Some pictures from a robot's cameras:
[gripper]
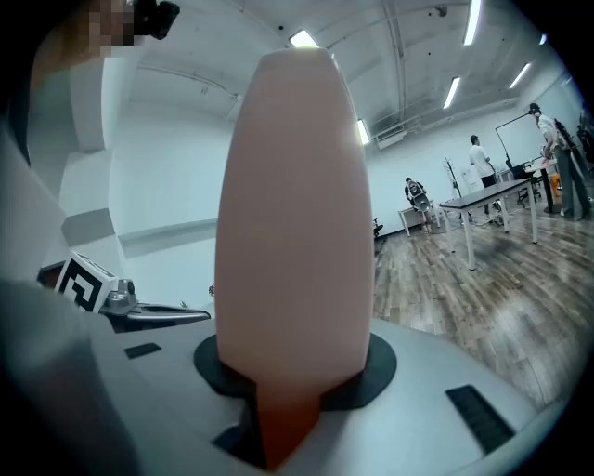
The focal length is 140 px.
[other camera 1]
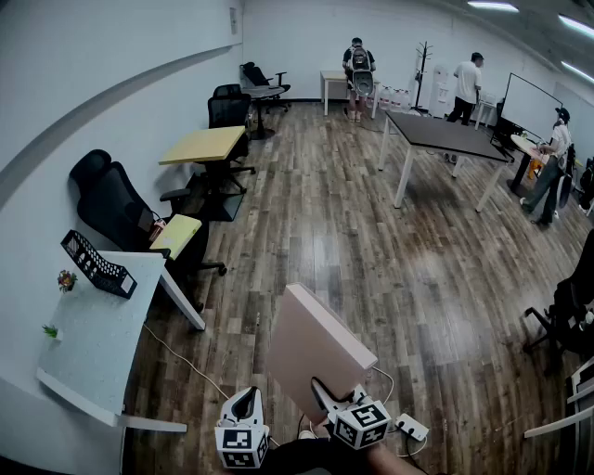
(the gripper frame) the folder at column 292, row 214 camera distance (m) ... 0.052
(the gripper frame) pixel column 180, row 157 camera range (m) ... 1.082
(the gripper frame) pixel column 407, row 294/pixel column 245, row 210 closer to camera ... pixel column 245, row 210
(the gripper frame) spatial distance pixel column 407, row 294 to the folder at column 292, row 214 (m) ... 1.924
